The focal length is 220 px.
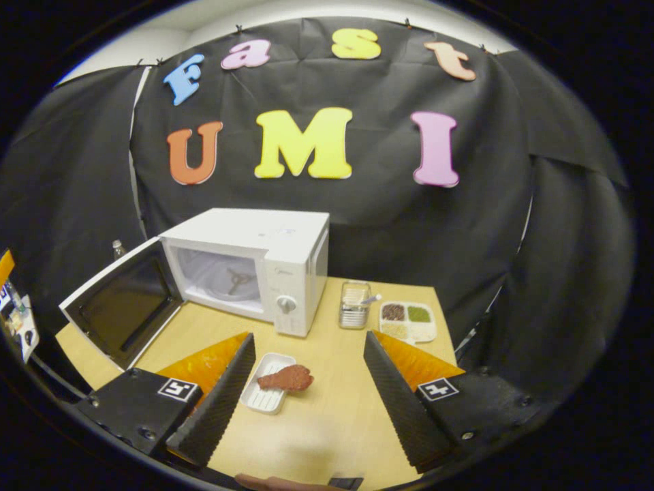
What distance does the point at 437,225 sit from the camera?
0.770 meters

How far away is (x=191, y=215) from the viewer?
834mm

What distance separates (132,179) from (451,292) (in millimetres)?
1700

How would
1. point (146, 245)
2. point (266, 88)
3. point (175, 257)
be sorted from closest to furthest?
point (146, 245), point (175, 257), point (266, 88)

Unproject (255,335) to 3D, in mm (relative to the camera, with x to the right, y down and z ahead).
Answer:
(-173, 256, 485)

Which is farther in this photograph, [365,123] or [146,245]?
[365,123]

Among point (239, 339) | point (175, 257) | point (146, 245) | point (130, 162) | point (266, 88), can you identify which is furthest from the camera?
point (130, 162)

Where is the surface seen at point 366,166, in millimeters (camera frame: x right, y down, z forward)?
(146, -315, 718)

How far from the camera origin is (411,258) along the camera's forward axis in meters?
0.836

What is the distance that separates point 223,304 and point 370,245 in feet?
1.874

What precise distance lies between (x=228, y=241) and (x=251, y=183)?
416 mm

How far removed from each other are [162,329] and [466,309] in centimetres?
125.6

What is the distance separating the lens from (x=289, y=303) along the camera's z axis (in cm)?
43.4

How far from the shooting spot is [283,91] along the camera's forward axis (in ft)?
2.021

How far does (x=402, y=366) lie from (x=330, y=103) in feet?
2.778

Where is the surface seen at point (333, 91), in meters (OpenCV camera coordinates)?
(0.046, -0.640, 0.610)

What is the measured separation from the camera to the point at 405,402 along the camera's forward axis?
6.6 centimetres

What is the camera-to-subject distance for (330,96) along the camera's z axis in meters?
0.621

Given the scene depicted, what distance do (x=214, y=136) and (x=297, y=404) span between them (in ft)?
3.331

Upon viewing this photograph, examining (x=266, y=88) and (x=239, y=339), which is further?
(x=266, y=88)

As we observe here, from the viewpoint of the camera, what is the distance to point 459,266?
2.697 feet

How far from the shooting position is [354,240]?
0.830 meters
